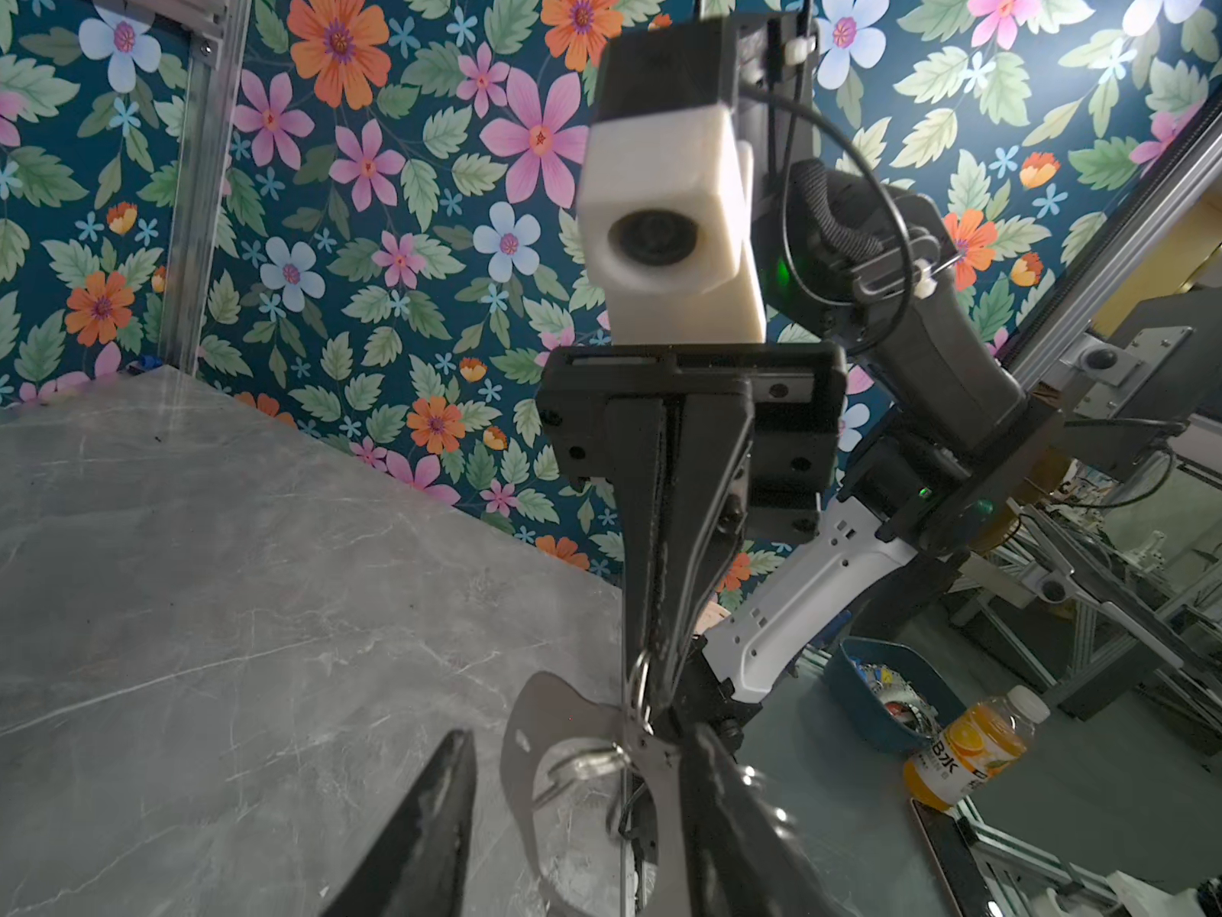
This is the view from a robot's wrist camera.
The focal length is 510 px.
Which way should the blue bin at (888, 737) slide to reach the farther side edge of the photo, right or left?

Left

Suppose two copies of the blue bin at (888, 737) slid sideways at the same speed in opposite directions. Which way, left or right, is the one that exits the photo last going?

Left

Hit the orange bottle at (985, 740) sideways toward the nearest side edge of the frame. Which way is that, left or right?

Right

